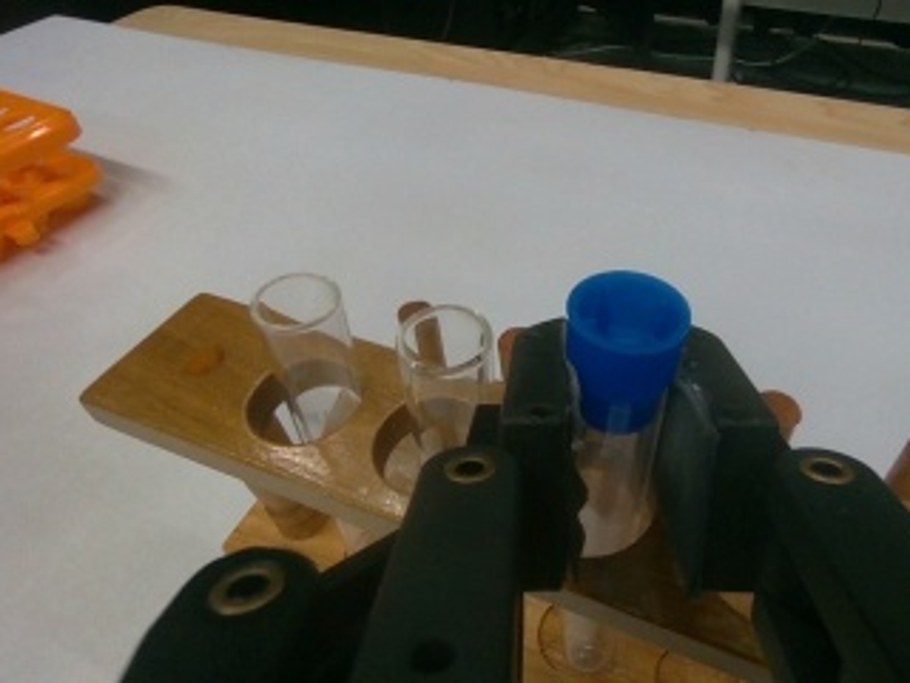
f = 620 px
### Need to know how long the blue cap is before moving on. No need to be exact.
0.02 m

